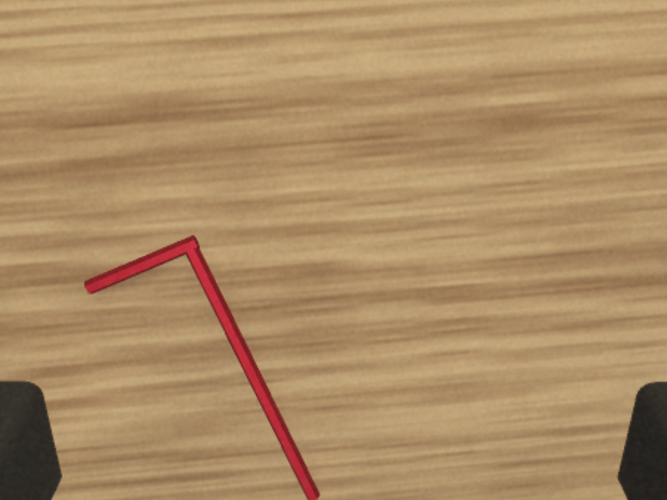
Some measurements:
Checking: how far is the hex key at (231, 333) from point (636, 70)? -> They're about 0.125 metres apart.
How far does point (357, 261) lie from the point of view of this shot? -> About 0.193 metres from the camera.
Find the depth of the hex key at (231, 333). -> Depth: 0.193 metres.
Not the pixel distance, the real one: how far is point (357, 261) from point (423, 142)? -> I'd say 0.036 metres.
Is point (293, 21) set back farther from the camera than point (167, 457)? Yes or no? -> No.
what depth is point (397, 346) at -> Roughly 0.200 metres.
Distance of point (58, 213) from the lens? -> Around 0.185 metres.
